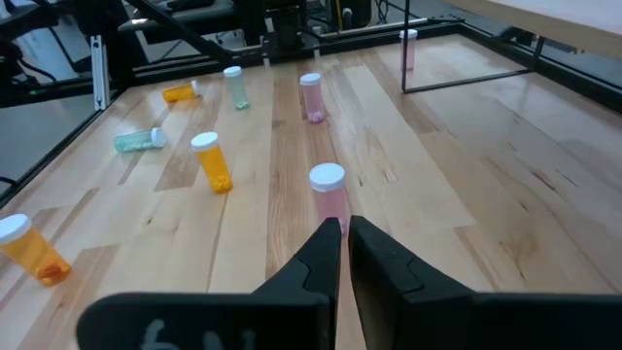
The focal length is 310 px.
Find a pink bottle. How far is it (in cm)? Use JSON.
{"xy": [327, 174], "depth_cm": 23.3}
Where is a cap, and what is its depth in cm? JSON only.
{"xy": [204, 142], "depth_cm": 29.9}
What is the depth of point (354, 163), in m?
0.345
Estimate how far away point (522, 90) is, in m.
0.429
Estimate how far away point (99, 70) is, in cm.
59.5
